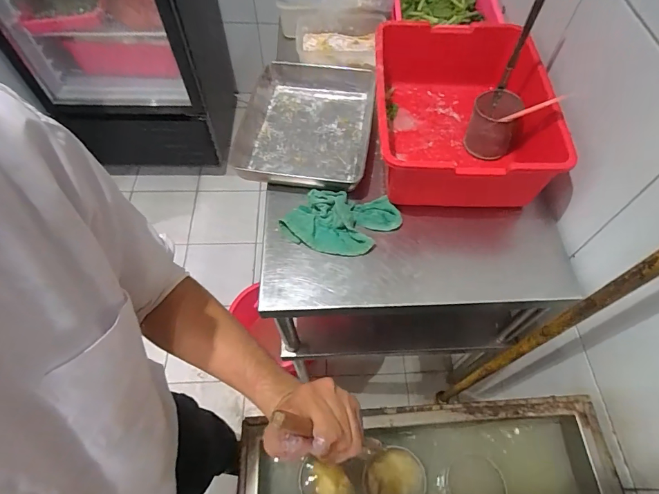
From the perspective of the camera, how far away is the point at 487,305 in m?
0.70

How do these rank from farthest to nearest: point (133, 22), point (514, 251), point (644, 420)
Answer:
point (133, 22) → point (514, 251) → point (644, 420)

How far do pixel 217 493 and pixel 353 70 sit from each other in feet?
4.17

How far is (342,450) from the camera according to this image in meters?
0.35

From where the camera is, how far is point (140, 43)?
1.40m

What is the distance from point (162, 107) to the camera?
1560mm

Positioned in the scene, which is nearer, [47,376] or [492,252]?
[47,376]

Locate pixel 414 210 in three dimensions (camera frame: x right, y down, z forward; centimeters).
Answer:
(18.1, -7.7, 81.6)

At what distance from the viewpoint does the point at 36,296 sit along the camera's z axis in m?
0.26

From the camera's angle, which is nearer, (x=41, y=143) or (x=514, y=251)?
(x=41, y=143)

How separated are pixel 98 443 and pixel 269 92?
86.1 cm

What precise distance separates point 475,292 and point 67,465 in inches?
24.35

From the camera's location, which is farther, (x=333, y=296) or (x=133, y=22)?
(x=133, y=22)

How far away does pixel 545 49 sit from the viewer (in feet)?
2.85

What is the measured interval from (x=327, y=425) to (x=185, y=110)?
1.51m

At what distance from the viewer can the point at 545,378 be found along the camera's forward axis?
902 mm

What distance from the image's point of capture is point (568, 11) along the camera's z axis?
2.497 feet

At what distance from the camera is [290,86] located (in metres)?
0.98

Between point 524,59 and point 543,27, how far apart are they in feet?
0.26

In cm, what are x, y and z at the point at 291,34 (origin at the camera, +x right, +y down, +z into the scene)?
(-10.2, -58.1, 107.9)

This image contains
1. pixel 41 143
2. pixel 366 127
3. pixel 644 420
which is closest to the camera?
pixel 41 143

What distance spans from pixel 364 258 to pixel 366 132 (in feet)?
1.08

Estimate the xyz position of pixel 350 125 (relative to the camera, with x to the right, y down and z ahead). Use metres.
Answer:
(0.052, -0.286, 0.921)
